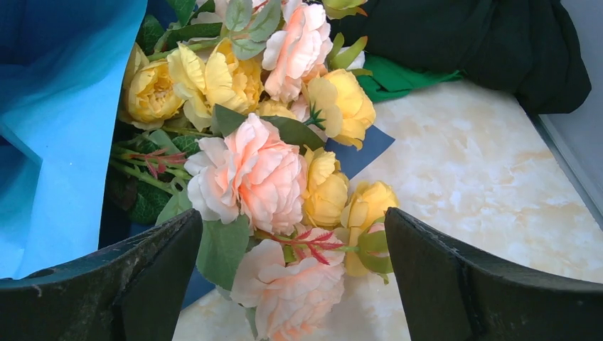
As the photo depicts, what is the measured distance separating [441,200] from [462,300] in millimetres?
169

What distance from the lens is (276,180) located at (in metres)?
0.16

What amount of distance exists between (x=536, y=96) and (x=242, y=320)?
304 mm

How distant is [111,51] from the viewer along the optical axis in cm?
20.1

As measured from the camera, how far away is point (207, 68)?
0.619 feet

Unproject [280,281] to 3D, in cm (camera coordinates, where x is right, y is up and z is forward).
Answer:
(-1.0, -5.4, 15.1)

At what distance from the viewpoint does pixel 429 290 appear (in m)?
0.10

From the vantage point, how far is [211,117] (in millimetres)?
192

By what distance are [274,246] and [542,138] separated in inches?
11.30

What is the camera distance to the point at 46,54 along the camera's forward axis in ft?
0.73

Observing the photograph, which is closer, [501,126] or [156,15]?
[156,15]

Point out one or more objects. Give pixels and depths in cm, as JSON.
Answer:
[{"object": "flowers", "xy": [248, 170], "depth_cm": 15.3}]

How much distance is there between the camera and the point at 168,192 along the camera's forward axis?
0.20m

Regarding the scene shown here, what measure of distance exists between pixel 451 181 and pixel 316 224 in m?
0.12

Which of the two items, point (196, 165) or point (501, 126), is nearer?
point (196, 165)

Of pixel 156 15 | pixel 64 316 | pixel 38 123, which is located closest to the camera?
pixel 64 316

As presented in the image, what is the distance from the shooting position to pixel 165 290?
107 millimetres

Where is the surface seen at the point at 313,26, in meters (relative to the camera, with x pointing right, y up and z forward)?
(0.007, 0.092, 0.192)
